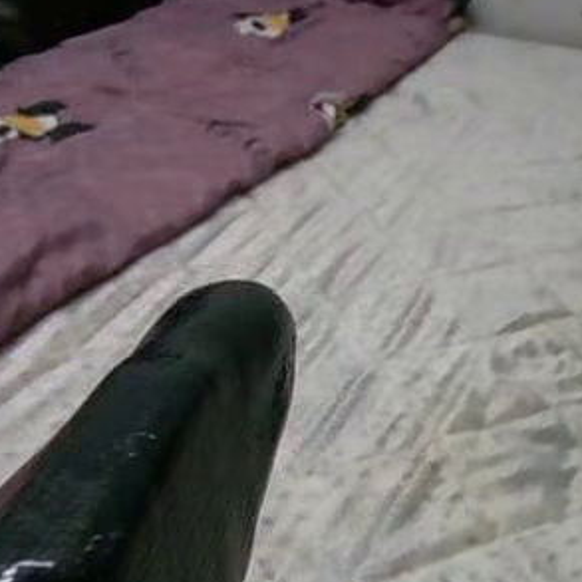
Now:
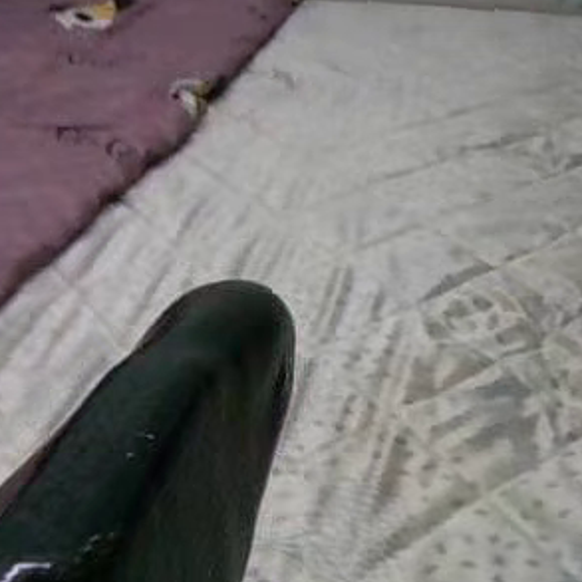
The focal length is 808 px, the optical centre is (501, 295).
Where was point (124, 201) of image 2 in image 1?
[249, 195]
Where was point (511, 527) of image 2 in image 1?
[519, 575]
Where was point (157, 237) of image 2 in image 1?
[268, 233]
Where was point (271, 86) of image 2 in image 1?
[408, 108]
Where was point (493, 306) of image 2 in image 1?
[563, 353]
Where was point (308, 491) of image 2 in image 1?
[335, 497]
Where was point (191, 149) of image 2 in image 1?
[321, 157]
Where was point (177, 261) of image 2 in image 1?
[280, 257]
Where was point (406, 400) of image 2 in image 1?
[452, 428]
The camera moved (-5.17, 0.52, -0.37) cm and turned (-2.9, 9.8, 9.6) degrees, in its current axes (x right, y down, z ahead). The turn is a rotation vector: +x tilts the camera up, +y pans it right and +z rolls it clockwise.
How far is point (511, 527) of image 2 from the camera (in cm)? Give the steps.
In image 1: (519, 575)
Lens distortion: small
With the camera's turn undone = (519, 575) rotated by (2.9, -9.8, -9.6) degrees = (424, 536)
Shift in x = 424 - 511 = -87 px
Pixels from centre = 424 - 501 = -77 px
Depth = (focal length * move right - pixels from centre * move ahead) / shift = (808 * (-5.17) - (-77) * (-0.37)) / (-87) = (-4177.36 - 28.49) / (-87) = -4205.85 / (-87) = 48.3 cm
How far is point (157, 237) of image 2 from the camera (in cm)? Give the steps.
In image 1: (268, 233)
Lens distortion: small
With the camera's turn undone = (268, 233) rotated by (2.9, -9.8, -9.6) degrees = (97, 241)
Shift in x = 97 - 157 = -60 px
Pixels from centre = 97 - 501 = -404 px
Depth = (focal length * move right - pixels from centre * move ahead) / shift = (808 * (-5.17) - (-404) * (-0.37)) / (-60) = (-4177.36 - 149.48) / (-60) = -4326.84 / (-60) = 72.1 cm
